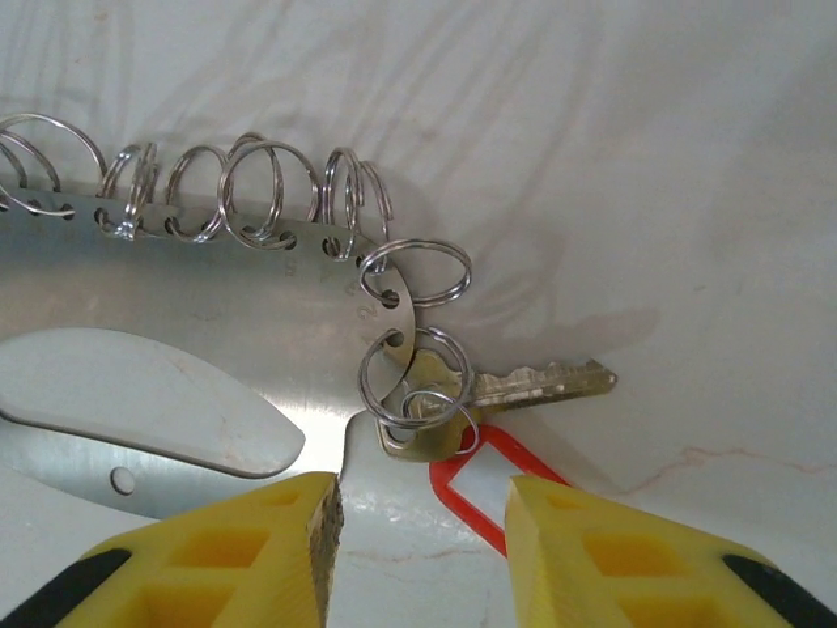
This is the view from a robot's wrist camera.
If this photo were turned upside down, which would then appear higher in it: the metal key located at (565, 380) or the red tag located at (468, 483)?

the red tag

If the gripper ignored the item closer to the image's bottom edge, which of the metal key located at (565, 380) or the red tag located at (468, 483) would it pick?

the metal key

